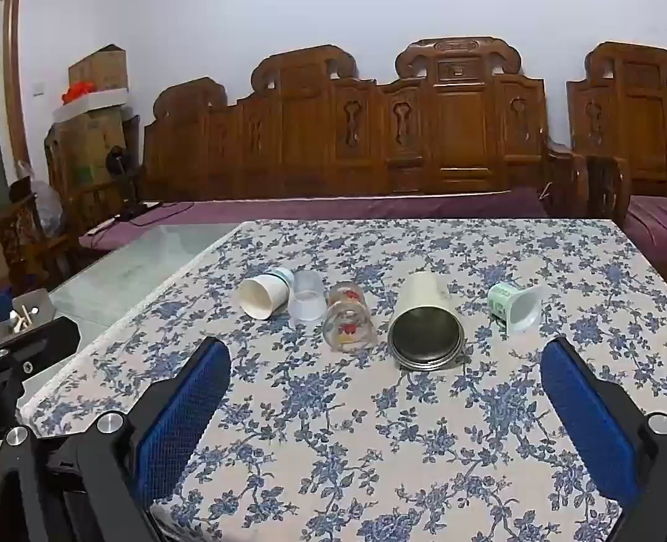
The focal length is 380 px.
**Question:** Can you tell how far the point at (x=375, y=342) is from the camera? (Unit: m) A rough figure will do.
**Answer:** The camera is 0.52 m from the point at (x=375, y=342).

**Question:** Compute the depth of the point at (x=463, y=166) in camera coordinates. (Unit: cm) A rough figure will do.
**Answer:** The camera is 143 cm from the point at (x=463, y=166).

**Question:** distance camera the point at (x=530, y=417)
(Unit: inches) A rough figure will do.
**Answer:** That's 14 in.

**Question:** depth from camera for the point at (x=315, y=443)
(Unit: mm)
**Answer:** Around 377 mm.

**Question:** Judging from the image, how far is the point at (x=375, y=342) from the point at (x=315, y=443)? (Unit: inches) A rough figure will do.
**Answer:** Straight line: 7 in.

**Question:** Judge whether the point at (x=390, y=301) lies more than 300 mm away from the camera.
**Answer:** Yes

